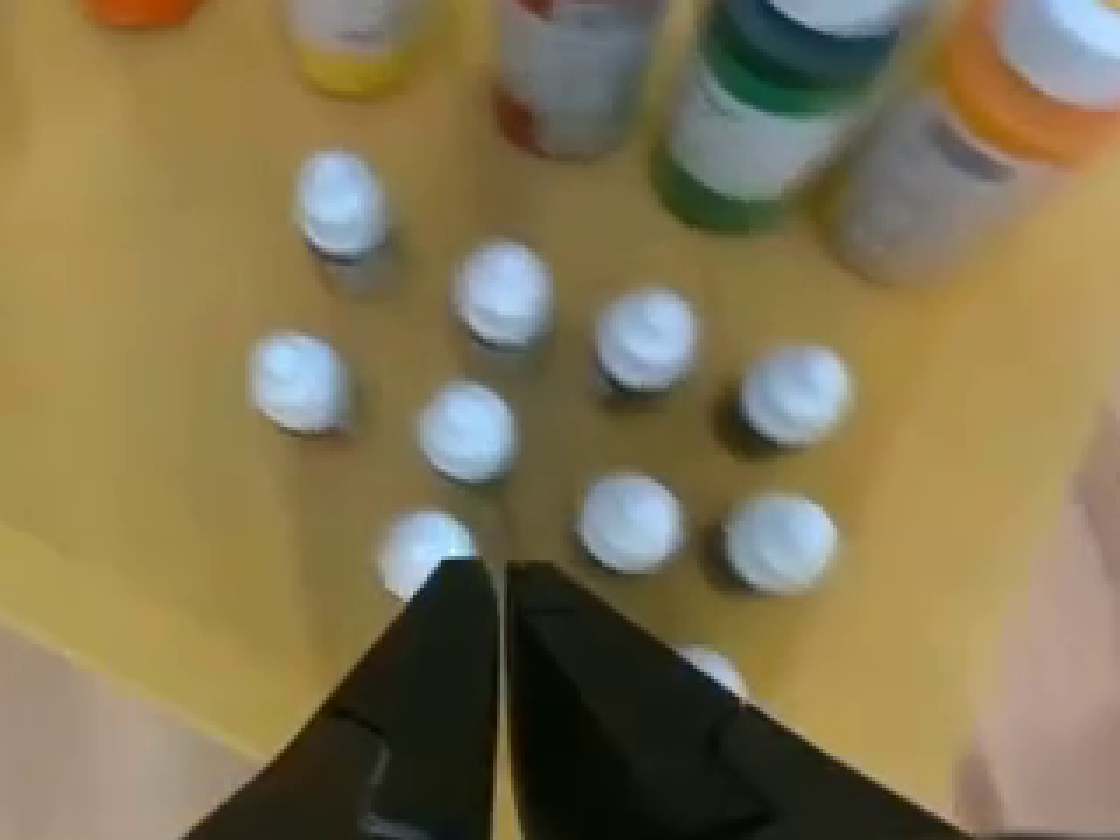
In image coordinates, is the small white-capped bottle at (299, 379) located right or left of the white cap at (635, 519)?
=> Left.
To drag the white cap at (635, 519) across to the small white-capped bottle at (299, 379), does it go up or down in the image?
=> Up.
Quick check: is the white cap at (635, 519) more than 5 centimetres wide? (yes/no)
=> No.
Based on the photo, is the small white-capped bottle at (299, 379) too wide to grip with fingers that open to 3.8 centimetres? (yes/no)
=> No.
